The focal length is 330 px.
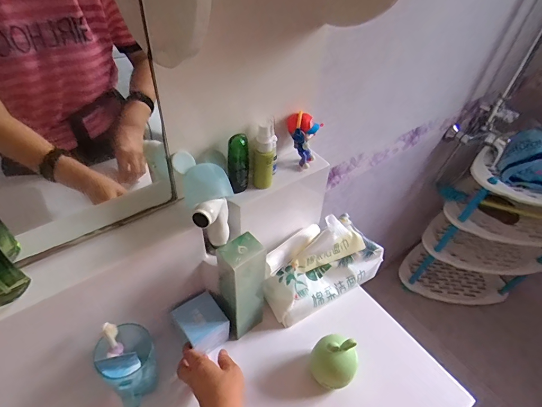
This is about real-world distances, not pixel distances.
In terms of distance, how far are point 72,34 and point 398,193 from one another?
3.400ft

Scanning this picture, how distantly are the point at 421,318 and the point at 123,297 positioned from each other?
1451 millimetres

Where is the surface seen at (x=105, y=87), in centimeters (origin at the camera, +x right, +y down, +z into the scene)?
(-38.6, -26.9, 77.2)

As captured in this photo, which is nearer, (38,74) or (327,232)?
(327,232)

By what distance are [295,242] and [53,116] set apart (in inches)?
23.08

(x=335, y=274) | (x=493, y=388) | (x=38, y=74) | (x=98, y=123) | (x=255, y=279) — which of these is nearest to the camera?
(x=255, y=279)

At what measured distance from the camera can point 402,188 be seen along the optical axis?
1.159m

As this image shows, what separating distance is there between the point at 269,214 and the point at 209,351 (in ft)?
0.792

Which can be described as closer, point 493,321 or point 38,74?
point 38,74

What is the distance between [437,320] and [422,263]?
0.265 meters

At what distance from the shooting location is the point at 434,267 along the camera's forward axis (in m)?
1.635

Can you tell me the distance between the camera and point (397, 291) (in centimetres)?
154.8

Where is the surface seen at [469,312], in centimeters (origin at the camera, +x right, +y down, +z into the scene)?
(89.6, 49.4, 153.9)

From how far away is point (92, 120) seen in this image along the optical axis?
77.1 cm

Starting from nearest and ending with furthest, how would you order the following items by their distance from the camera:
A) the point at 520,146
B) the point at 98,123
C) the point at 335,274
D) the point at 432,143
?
the point at 335,274 → the point at 98,123 → the point at 432,143 → the point at 520,146

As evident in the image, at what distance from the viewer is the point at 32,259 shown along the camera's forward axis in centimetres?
37.6

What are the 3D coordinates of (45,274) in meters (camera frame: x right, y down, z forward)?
(-0.265, 0.084, 0.386)

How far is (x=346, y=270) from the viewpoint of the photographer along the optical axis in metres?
0.570

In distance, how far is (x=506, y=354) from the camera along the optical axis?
4.897 ft

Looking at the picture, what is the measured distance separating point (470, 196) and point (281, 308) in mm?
1059

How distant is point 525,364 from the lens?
147.9 cm

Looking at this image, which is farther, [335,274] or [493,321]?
[493,321]

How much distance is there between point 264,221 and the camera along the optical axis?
58.4cm
